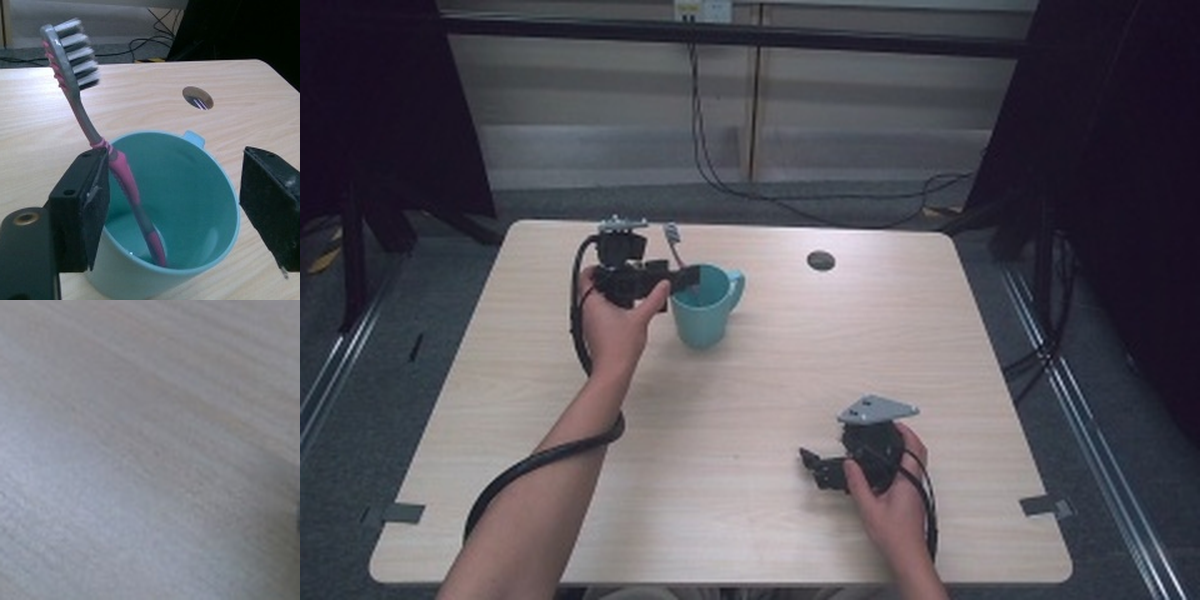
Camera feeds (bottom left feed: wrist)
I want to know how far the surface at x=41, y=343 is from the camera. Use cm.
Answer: around 11.9 centimeters
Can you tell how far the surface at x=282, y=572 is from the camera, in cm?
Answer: around 10.7 centimeters
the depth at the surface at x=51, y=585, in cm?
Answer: around 9.9 centimeters
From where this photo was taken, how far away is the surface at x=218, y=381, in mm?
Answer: around 122 millimeters
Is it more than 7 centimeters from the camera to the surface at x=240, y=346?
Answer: yes
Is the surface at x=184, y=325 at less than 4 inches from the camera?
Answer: no
